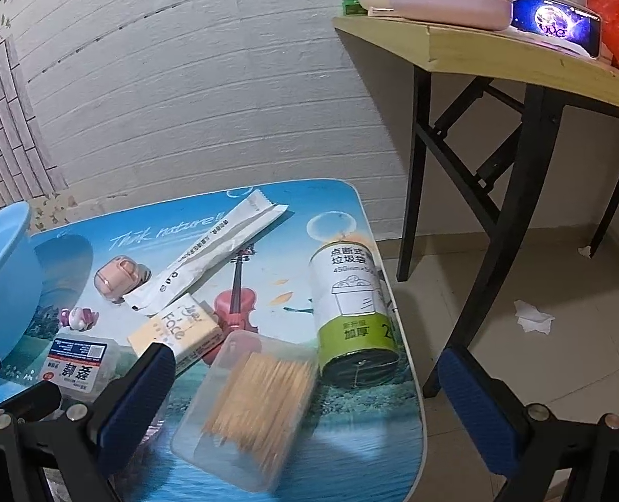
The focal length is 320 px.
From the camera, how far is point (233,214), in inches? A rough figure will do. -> 13 in
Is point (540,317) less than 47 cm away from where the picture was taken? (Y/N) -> N
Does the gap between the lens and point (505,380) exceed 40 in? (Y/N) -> N
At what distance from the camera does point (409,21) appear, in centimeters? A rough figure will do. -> 15 cm
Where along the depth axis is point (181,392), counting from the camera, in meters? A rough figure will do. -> 0.19 m
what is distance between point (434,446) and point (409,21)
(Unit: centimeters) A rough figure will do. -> 79 cm
